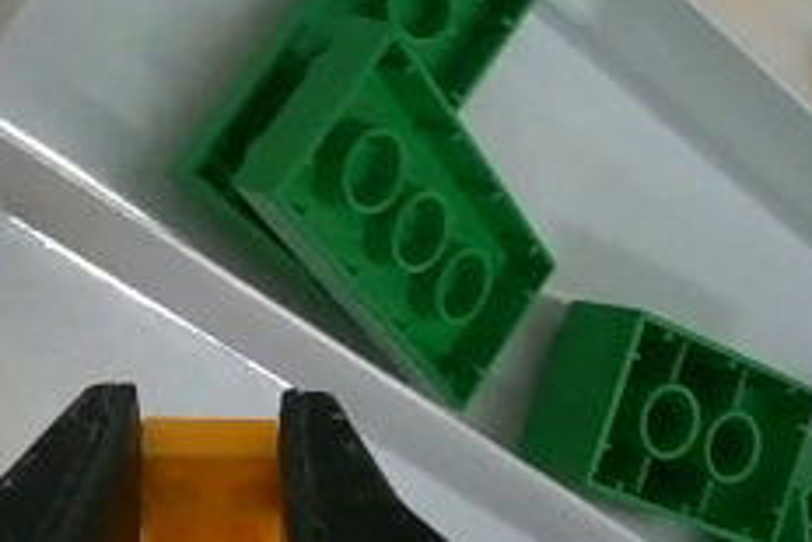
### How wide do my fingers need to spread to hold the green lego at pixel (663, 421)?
About 31 mm

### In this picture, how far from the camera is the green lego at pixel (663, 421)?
About 242 mm

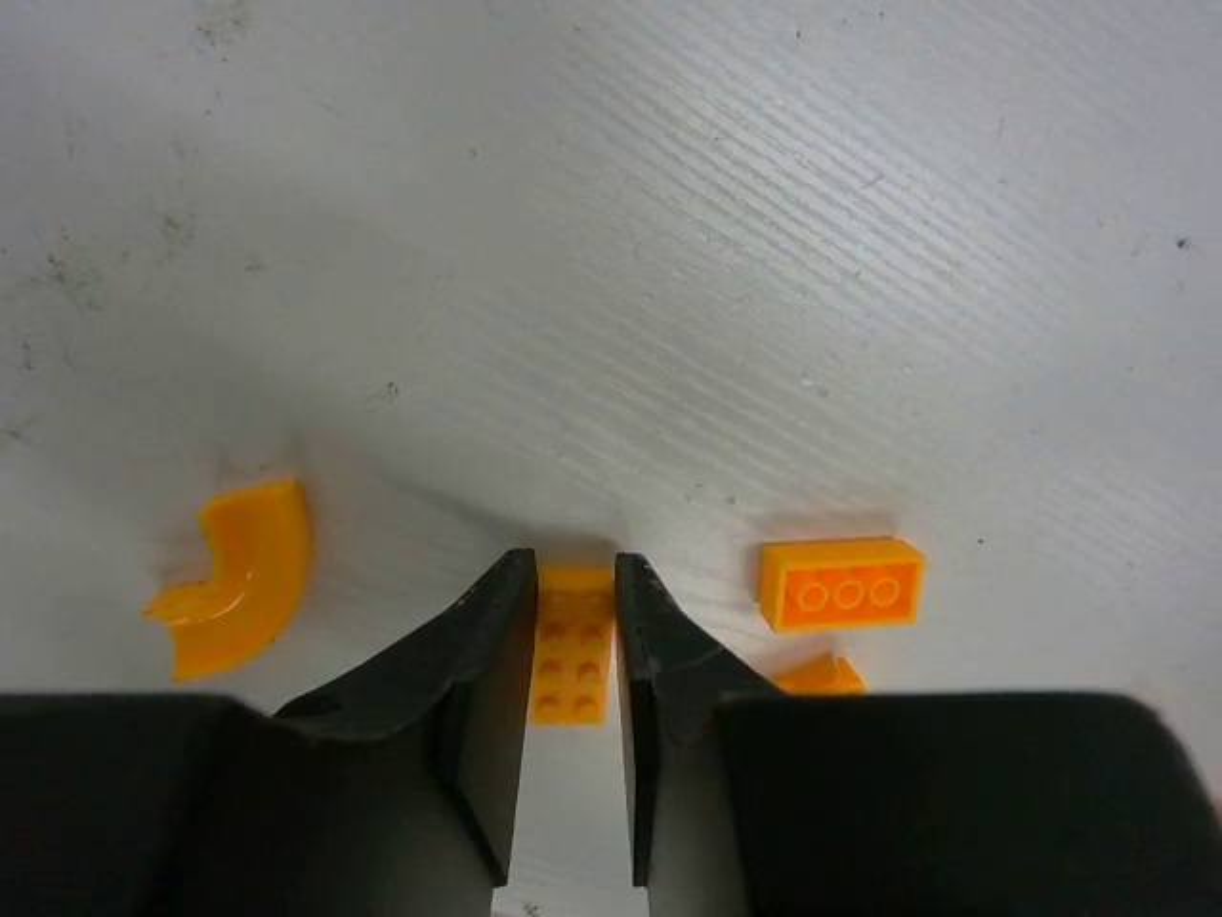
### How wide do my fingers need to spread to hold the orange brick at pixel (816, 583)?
About 18 mm

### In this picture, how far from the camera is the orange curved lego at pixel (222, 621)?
About 137 mm

